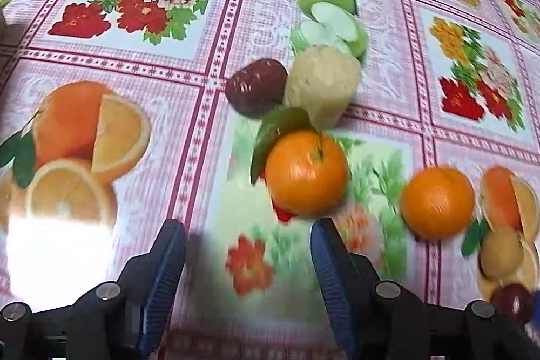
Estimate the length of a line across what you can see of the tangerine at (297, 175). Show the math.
Physical size ≈ 3.3 cm
Endpoints: (266, 185), (346, 161)
Size in the image = √((346 - 266)² + (185 - 161)²) = 84 px
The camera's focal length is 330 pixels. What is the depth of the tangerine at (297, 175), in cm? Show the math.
Distance from the camera = focal length × physical size / size in the image = 330 × 3.3 / 84 = 13.0 cm
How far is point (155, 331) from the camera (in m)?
0.07
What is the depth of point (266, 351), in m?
0.12
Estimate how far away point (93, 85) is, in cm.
15.9
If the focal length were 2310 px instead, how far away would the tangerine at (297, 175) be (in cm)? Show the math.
Distance from the camera = focal length × physical size / size in the image = 2310 × 3.3 / 84 = 90.8 cm
